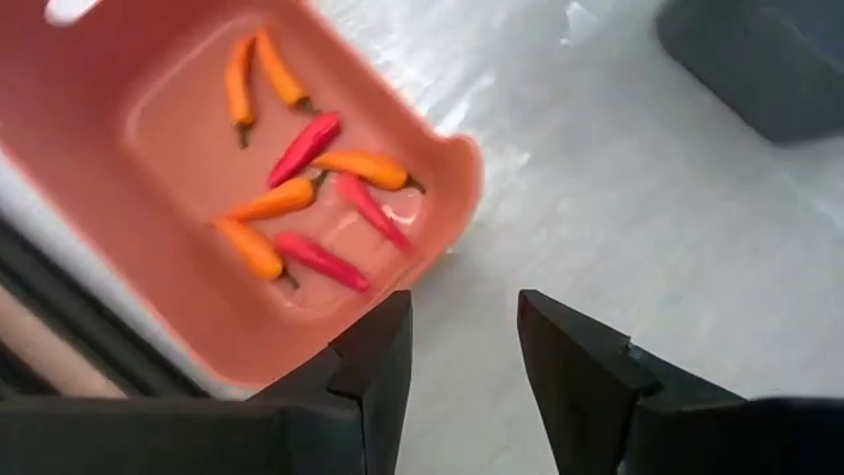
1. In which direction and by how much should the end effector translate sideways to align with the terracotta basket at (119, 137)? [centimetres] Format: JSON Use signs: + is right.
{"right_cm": -18.8}
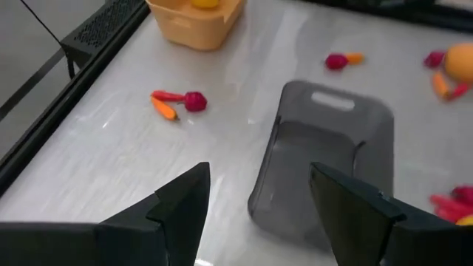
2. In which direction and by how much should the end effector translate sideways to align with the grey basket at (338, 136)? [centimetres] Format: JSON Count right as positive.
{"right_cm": 14.1}
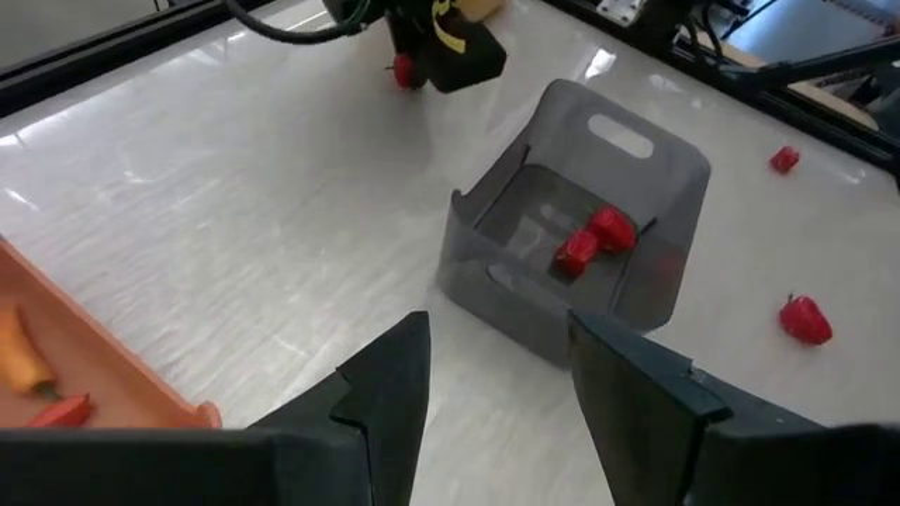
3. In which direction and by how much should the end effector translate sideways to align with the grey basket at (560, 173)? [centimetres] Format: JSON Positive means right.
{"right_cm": 8.5}
